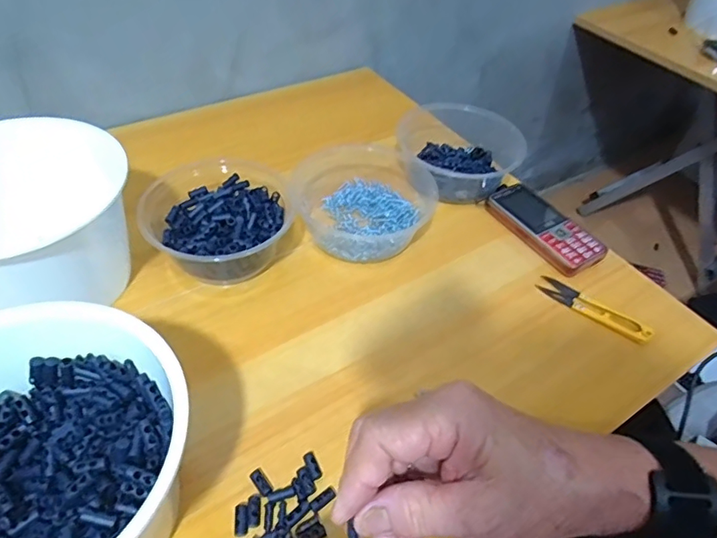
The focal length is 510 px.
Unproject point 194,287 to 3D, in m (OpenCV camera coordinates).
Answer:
(-0.152, 0.017, 0.472)

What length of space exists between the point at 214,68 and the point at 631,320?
0.566m

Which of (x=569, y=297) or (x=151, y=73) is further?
(x=151, y=73)

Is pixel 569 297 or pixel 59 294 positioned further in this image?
pixel 569 297

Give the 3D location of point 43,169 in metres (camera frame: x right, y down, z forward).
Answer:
(-0.246, -0.077, 0.396)

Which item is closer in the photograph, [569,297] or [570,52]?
[569,297]

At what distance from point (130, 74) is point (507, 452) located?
59.0cm

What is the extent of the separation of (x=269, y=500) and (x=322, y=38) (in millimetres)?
617

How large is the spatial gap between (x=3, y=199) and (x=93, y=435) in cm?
19.5

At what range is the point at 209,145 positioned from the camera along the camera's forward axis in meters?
0.643

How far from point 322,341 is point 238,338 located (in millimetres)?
71

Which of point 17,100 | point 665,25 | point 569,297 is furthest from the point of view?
point 665,25

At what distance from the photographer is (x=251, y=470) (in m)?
0.358

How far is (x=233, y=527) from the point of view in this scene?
13.02 inches

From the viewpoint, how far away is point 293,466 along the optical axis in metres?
0.360

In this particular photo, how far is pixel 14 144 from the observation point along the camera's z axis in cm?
40.0

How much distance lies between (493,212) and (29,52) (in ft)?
1.712

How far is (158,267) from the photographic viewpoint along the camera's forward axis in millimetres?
479

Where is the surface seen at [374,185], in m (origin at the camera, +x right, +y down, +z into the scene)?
(0.018, -0.093, 0.564)

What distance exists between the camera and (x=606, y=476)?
0.241 meters

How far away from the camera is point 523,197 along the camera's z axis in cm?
57.4

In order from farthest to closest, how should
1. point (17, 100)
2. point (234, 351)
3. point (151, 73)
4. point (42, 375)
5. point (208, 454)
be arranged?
1. point (151, 73)
2. point (17, 100)
3. point (234, 351)
4. point (208, 454)
5. point (42, 375)

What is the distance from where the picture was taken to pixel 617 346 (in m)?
0.467
